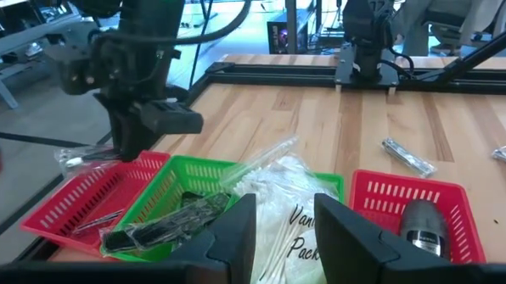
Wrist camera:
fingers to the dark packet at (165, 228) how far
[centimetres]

23

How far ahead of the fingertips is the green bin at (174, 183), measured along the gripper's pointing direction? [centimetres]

24

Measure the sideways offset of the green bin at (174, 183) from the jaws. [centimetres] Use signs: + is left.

+13

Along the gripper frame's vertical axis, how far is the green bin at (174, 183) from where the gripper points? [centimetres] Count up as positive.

-11

